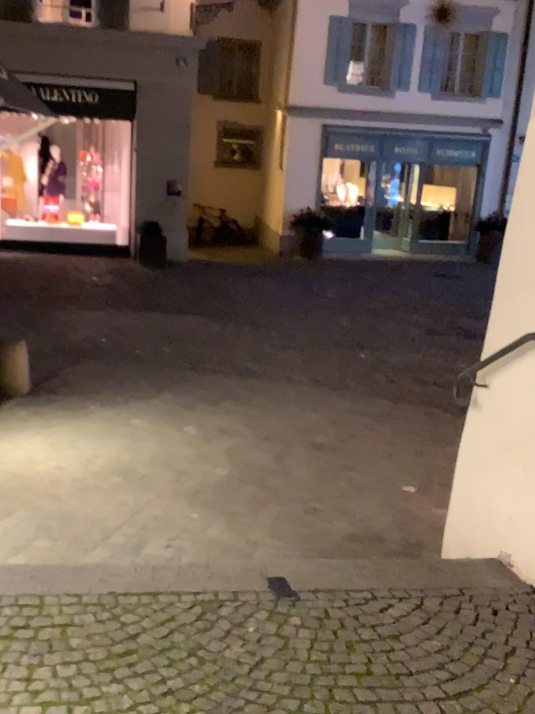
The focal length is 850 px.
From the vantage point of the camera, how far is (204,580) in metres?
2.97

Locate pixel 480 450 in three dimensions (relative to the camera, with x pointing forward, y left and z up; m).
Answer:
(3.74, -0.93, -0.41)

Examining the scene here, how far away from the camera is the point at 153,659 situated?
2430mm

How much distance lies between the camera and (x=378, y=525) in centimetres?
455

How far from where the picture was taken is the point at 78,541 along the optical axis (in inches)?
161

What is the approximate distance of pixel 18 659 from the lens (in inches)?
93.2

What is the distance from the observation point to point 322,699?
228 centimetres

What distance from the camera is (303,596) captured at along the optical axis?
2911 mm

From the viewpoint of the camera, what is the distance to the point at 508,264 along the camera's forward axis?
345cm

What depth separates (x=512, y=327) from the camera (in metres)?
3.41

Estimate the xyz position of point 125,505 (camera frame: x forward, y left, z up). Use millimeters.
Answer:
(4570, 772, -806)

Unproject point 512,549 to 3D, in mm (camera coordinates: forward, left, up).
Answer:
(3268, -933, -731)
